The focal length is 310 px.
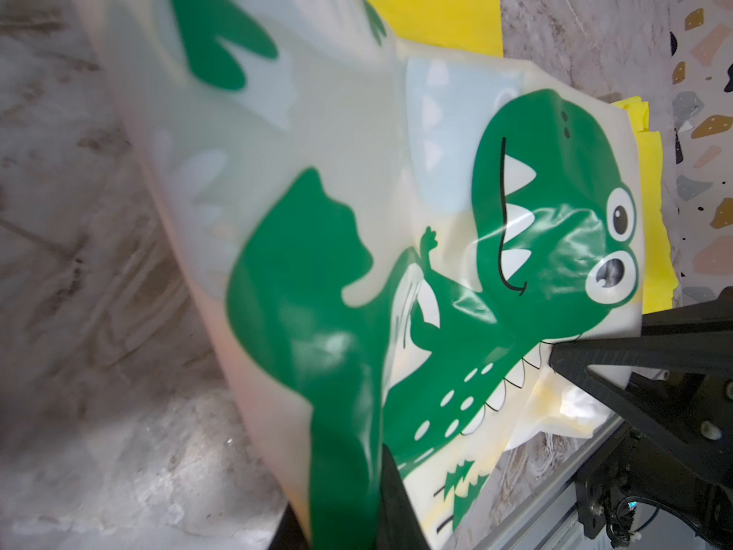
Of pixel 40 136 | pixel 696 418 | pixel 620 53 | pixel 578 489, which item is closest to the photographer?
pixel 40 136

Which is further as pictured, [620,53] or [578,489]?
[620,53]

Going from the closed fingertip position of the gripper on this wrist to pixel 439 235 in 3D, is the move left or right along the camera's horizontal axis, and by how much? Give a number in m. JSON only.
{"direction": "right", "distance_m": 0.032}

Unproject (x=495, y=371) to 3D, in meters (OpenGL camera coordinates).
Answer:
(0.058, -0.041, -0.143)

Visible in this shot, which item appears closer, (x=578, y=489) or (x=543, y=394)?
(x=543, y=394)

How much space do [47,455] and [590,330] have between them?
23.9cm

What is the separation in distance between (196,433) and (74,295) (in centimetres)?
7.3

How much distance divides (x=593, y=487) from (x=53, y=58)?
19.23 inches

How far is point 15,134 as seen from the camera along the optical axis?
0.104 m

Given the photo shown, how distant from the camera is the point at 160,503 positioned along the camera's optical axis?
0.127 metres

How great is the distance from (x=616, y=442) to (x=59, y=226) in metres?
0.492

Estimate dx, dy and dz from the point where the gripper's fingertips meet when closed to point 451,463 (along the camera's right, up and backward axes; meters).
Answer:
(0.042, -0.025, -0.042)

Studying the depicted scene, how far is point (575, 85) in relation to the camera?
311mm

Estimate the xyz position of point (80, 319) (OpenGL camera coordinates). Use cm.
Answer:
(-11.1, -1.6, -11.3)

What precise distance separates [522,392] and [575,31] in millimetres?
332

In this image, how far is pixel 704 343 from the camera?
0.468ft

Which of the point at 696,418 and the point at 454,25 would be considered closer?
the point at 696,418

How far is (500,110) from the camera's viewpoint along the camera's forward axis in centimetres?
12.4

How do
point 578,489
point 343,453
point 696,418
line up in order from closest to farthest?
point 343,453 → point 696,418 → point 578,489

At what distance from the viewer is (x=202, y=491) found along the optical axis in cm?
13.6

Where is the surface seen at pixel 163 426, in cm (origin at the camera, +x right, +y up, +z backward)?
(-8.8, -6.2, -12.8)

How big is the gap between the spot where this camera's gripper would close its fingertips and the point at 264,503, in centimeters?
9.3

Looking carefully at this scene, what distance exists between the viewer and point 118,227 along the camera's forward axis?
120mm

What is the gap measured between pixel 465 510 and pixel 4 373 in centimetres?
19.6

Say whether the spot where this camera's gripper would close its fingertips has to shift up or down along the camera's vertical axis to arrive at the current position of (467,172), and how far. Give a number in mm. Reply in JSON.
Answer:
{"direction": "up", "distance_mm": 89}

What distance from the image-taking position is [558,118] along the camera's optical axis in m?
0.132

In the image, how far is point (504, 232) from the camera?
130 millimetres
